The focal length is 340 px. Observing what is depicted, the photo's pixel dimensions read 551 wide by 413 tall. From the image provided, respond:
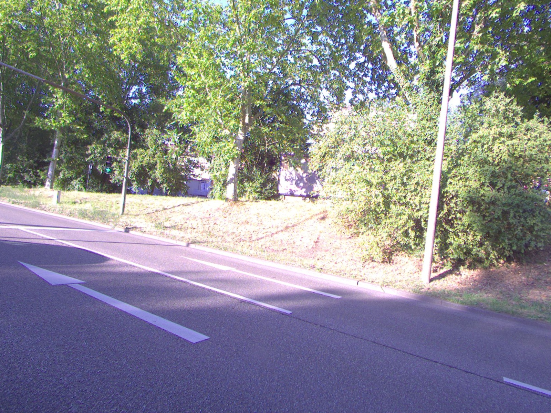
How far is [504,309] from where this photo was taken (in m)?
7.07

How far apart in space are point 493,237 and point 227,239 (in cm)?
934

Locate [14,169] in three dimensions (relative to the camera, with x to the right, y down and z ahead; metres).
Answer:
(-34.04, -4.62, 46.12)

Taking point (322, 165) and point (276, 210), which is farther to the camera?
point (276, 210)

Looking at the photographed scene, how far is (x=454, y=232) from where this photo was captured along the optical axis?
9720 mm

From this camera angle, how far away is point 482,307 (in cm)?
718

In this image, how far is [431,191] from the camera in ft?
31.0

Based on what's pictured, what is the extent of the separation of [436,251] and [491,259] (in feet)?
5.68

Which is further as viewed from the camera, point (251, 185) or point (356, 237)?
point (251, 185)

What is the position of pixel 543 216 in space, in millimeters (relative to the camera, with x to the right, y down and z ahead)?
(7931, 277, 9702)

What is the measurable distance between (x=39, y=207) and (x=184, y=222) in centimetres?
903

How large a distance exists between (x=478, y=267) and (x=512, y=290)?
4.48ft

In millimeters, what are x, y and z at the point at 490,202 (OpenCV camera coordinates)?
(5745, -106, 8808)

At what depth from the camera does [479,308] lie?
7.13 metres

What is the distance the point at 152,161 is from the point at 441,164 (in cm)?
2564

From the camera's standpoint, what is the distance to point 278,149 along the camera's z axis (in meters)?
25.1

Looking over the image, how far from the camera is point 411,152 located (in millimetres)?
10878

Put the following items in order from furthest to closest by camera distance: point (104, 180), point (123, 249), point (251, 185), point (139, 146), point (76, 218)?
point (104, 180) > point (139, 146) > point (251, 185) > point (76, 218) > point (123, 249)

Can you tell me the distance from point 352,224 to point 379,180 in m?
4.18

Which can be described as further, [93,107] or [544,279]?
[93,107]

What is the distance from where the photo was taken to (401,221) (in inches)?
382

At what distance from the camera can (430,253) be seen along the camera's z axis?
9042mm

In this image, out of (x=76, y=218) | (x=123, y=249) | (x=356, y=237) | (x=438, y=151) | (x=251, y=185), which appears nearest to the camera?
(x=438, y=151)
